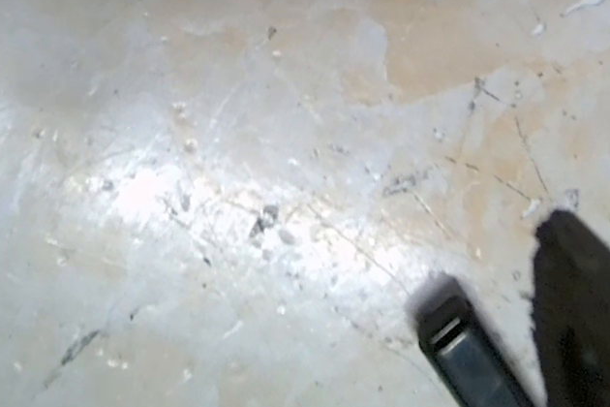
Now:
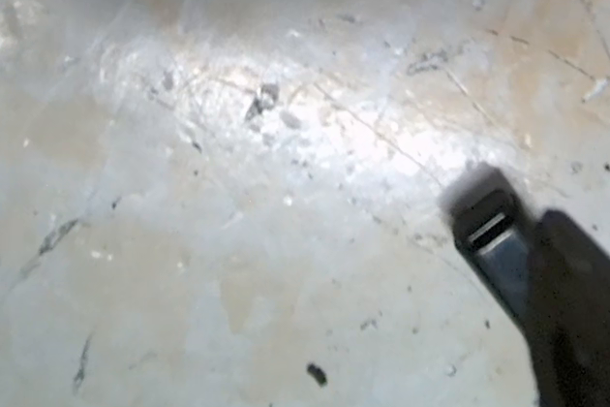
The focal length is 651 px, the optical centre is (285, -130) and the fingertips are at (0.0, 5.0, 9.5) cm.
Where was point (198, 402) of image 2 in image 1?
out of view
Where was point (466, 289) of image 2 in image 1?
[427, 387]
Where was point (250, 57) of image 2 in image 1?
[256, 182]
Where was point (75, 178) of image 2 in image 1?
[99, 292]
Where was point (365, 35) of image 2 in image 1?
[350, 163]
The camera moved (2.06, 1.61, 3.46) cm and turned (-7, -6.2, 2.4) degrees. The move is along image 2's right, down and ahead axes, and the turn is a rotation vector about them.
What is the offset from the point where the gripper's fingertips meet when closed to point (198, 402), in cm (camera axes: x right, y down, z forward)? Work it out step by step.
In image 1: out of view, so can't triangulate
Depth by eye ≈ 15.2 cm
Right of the camera ≈ -2.0 cm
Down from the camera ≈ 11.6 cm
Offset = (right, down, depth) − fingertips = (-2.0, 11.6, 15.2) − (0.0, 5.0, 9.5) = (-2.0, 6.6, 5.7) cm
Between the fingers? no
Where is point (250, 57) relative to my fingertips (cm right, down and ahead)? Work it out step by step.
In image 1: (256, 182)
Lens distortion: small
Without the rotation = (256, 182) rotated by (7, 6.2, -2.4) degrees = (337, 89)
Parallax in x = 337 − 250 = 87 px
Pixels from centre = 337 − 285 = 52 px
Depth = (focal length × move right − pixels from centre × move ahead) ÷ parallax = (651 × 2.06 − 52 × 3.46) ÷ 87 = (1341.06 − 179.92) ÷ 87 = 1161.14 ÷ 87 = 13.3 cm
Right of the camera ≈ -0.7 cm
Down from the camera ≈ 3.6 cm
Offset = (right, down, depth) − fingertips = (-0.7, 3.6, 13.3) − (0.0, 5.0, 9.5) = (-0.7, -1.4, 3.8) cm
Between the fingers? no
